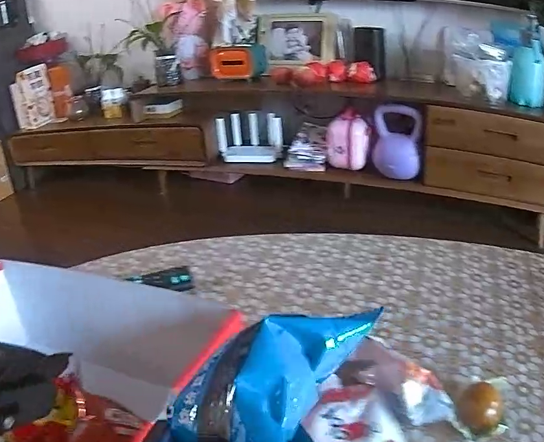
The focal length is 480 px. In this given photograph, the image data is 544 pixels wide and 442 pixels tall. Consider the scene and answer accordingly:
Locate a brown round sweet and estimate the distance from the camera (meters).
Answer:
[482,403], 0.341 meters

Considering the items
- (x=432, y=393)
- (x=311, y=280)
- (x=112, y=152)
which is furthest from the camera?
(x=112, y=152)

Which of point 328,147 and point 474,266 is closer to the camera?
point 474,266

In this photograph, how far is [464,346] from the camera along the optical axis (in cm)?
44.3

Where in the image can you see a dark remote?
(168, 279)

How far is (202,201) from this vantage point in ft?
6.61

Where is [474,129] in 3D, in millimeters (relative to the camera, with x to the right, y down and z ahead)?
(668, -324, 1498)

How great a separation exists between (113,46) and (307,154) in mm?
1182

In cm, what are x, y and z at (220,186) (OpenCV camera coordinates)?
(-22.2, -15.1, 211.9)

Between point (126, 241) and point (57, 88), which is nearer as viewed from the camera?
point (126, 241)

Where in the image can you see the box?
(109, 330)

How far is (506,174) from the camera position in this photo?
1.51 meters

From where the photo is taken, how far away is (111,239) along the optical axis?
1.80 metres

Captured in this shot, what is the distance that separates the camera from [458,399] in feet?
1.25

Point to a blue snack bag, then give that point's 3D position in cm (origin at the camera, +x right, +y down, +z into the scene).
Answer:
(258, 395), at (-0.3, 4.2, 11.1)

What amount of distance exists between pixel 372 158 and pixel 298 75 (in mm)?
400

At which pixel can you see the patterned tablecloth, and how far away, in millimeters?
[530, 343], 441 millimeters

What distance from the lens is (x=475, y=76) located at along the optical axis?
1.47m

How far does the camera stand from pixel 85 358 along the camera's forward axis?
441mm

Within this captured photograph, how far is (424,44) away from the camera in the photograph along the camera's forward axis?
69.98 inches

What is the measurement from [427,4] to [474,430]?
68.90 inches

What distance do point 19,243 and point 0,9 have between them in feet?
4.56
